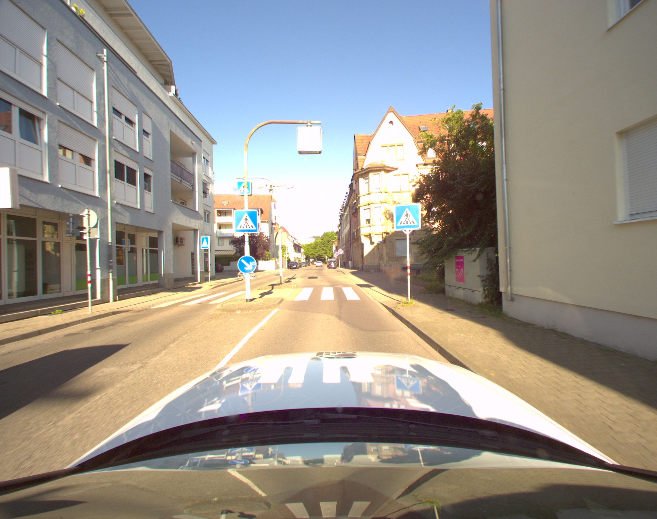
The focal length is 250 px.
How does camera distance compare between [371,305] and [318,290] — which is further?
[318,290]

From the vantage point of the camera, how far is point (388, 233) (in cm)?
2576

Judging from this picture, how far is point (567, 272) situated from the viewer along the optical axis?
4.29m

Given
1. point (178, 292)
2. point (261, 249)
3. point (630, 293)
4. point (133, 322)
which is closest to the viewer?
point (630, 293)

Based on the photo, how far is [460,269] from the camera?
787cm

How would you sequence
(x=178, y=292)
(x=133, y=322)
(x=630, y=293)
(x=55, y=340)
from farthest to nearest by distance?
1. (x=178, y=292)
2. (x=133, y=322)
3. (x=55, y=340)
4. (x=630, y=293)

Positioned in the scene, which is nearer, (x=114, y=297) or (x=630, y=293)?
(x=630, y=293)

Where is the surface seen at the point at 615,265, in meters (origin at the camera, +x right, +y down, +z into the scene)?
(4.10, 0.11, 3.57)

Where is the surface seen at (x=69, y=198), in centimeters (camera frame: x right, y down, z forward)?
(-934, -209, 870)

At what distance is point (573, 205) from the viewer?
413 centimetres

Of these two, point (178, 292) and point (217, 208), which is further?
point (217, 208)

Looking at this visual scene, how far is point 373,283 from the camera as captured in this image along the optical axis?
15.0 m

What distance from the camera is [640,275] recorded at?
3.28m

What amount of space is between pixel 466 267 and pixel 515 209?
256cm

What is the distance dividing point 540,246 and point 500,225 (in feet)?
3.88

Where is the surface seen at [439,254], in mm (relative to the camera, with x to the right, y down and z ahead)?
(3867, -145, 8947)

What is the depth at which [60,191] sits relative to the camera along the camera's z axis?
8.39 metres

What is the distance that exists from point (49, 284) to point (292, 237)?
69051 mm

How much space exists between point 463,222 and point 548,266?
4.20 meters

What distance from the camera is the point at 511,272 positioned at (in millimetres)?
5564

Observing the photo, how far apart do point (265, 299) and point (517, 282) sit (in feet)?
24.3

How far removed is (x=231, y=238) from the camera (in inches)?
1872

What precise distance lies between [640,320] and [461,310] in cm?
335
